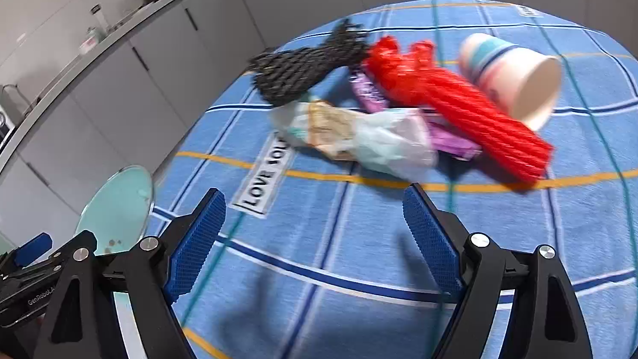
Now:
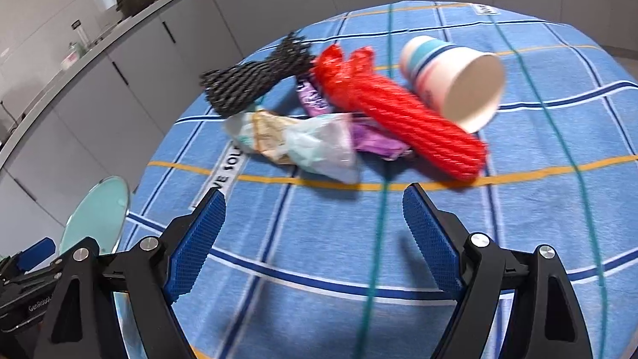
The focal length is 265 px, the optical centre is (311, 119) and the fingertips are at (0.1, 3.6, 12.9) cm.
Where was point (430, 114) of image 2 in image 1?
[502, 113]
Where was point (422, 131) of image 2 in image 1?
[495, 131]
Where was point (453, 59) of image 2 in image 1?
[520, 59]
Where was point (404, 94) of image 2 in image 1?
[478, 92]
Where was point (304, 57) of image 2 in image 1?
[361, 46]
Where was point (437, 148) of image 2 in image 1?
[509, 149]
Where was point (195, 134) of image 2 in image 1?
[231, 123]
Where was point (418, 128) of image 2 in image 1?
[492, 128]
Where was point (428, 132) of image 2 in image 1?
[502, 132]
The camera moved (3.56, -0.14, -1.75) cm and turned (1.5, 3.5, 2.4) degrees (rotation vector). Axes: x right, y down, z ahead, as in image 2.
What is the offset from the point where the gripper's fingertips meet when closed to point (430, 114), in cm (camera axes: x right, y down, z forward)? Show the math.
Match in image 1: (502, 113)
Lens distortion: too large to triangulate
Depth ~ 16.6 cm
Right of the camera ~ 8.0 cm
Down from the camera ~ -0.4 cm
Offset = (right, down, depth) - fingertips = (8.0, -0.4, 16.6) - (0.1, 3.6, 12.9) = (7.9, -4.0, 3.7) cm
Is that point where the fingertips would close? no
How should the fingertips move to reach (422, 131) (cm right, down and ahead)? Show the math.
Match in image 1: (495, 131)
Lens distortion: too large to triangulate
Depth ~ 16.2 cm
Right of the camera ~ 7.2 cm
Down from the camera ~ 0.8 cm
Offset = (right, down, depth) - fingertips = (7.2, 0.8, 16.2) - (0.1, 3.6, 12.9) = (7.1, -2.8, 3.3) cm
Is that point where the fingertips would close? no
